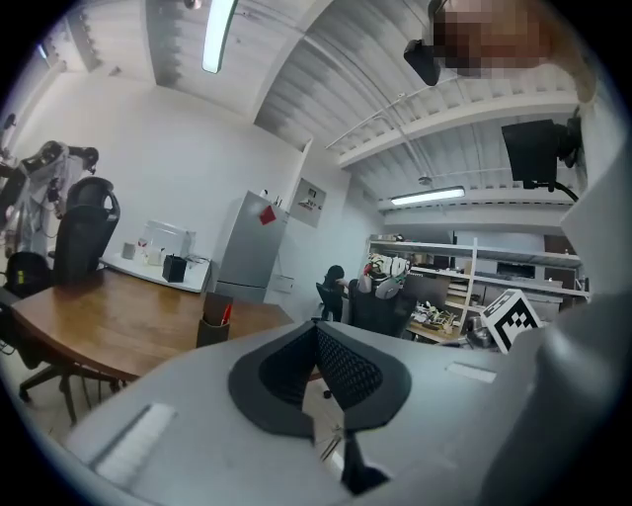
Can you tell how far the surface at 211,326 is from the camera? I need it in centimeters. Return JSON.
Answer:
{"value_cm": 32}
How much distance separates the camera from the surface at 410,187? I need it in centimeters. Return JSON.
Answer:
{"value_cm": 256}
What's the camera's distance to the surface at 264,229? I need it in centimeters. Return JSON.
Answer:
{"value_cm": 140}
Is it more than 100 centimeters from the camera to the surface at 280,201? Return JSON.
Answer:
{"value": true}
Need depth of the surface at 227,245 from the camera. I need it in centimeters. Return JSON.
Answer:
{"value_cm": 118}
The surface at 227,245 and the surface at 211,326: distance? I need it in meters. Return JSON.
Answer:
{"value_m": 1.01}
